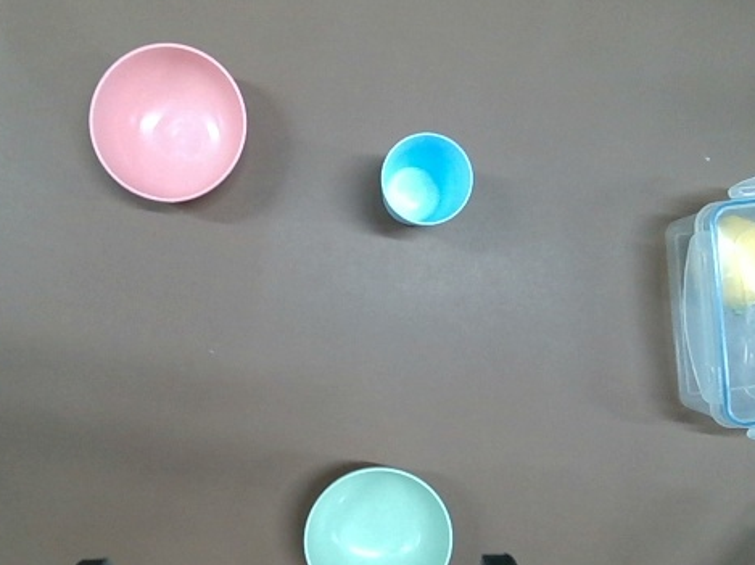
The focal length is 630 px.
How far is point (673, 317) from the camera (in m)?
0.611
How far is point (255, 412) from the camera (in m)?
0.602
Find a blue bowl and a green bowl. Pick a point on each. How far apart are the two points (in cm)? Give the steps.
Blue bowl: at (427, 173), depth: about 58.3 cm
Green bowl: at (377, 528), depth: about 60.4 cm
Difference in the image plane: about 34.3 cm
Depth difference = 60.4 - 58.3 = 2.1 cm
Distance = sqrt(difference in the image plane^2 + depth difference^2) = sqrt(34.3^2 + 2.1^2) = 34.4 cm
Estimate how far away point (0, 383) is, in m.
0.591
